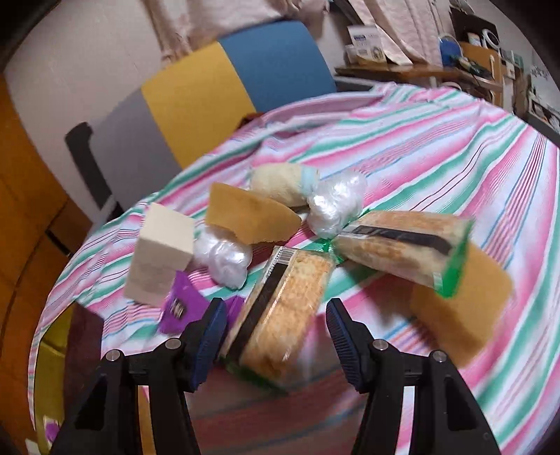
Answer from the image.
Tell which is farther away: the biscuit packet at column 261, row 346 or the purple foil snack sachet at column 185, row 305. The purple foil snack sachet is deeper.
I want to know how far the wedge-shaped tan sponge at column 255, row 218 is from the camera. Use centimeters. Estimated at 14.5 cm.
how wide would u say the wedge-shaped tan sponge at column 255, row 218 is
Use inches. Just about 1.4 in.
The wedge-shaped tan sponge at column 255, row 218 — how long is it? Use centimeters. I make the wedge-shaped tan sponge at column 255, row 218 about 7.5 cm.
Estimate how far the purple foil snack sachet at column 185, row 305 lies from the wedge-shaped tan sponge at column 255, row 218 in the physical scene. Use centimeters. It's about 7.9 cm.
